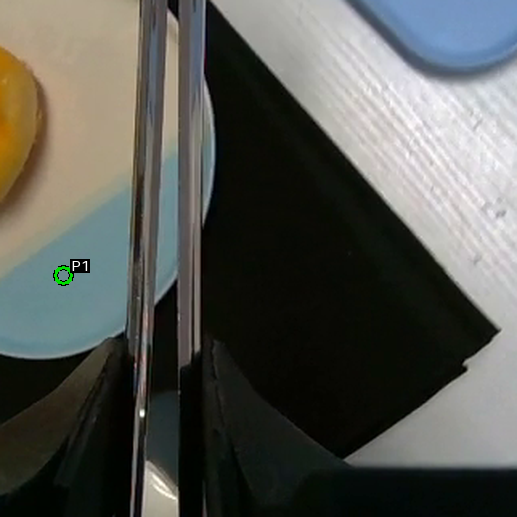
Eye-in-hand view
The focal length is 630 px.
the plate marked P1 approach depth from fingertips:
13.1 centimeters.
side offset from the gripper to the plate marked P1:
Left: 6.2 centimeters.
